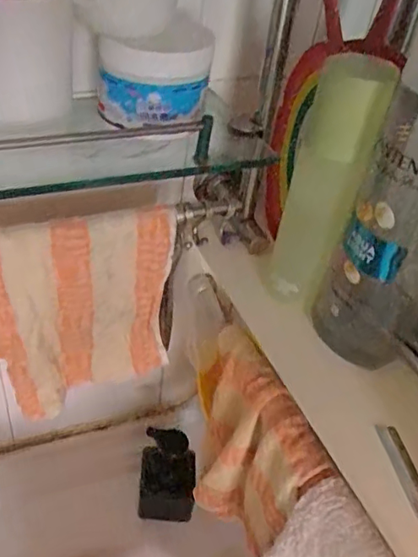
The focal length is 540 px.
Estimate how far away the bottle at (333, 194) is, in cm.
35.8
